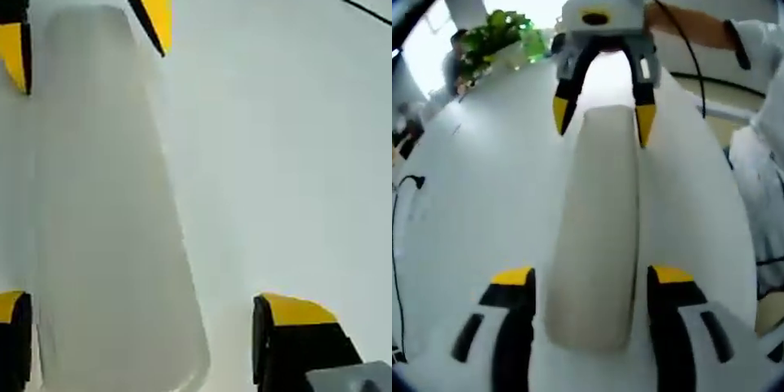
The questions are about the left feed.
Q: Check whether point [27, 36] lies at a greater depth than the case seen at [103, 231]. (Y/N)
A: Y
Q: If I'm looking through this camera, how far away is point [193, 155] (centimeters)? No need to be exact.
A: 17 cm
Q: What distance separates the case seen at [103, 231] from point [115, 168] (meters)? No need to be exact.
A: 0.03 m
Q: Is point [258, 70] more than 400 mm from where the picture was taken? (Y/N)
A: N
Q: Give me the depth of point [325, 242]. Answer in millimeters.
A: 164 mm
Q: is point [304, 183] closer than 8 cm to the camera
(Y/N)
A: N
